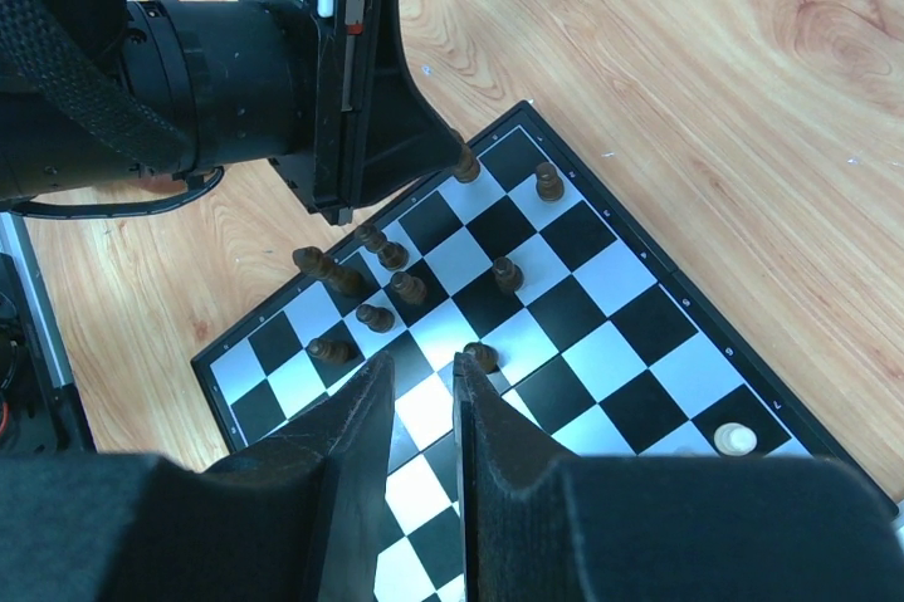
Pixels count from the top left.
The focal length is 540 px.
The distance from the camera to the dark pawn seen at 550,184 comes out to 29.9 centimeters.
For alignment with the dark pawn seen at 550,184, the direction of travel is right.
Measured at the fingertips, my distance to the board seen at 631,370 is 16.7 centimeters.
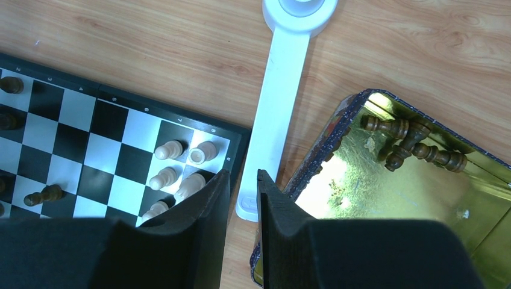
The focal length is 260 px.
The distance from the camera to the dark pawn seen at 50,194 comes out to 23.7 centimeters.
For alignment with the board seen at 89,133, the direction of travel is left.
